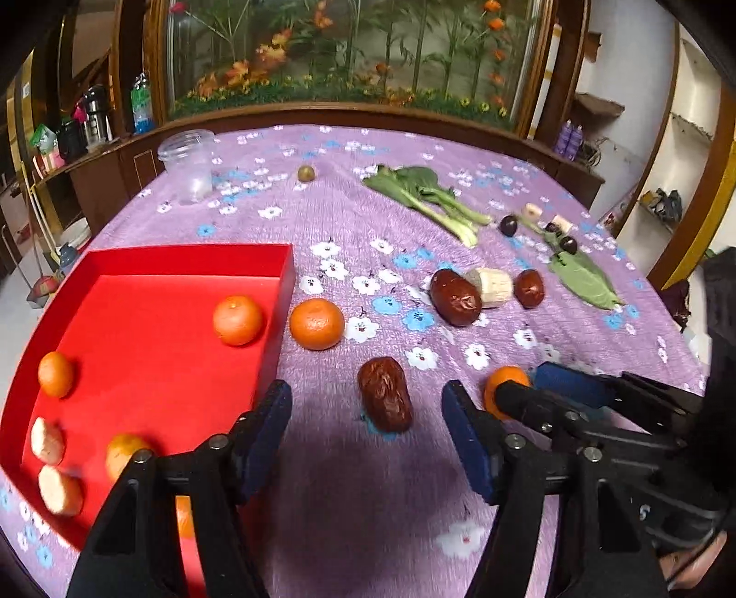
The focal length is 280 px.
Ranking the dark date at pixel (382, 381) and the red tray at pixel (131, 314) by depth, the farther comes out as the red tray.
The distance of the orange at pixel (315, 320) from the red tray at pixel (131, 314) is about 165 mm.
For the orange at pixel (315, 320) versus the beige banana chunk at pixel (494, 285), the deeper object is the beige banana chunk.
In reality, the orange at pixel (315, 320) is 33 mm wide.
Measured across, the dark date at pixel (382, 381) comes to 25 mm.
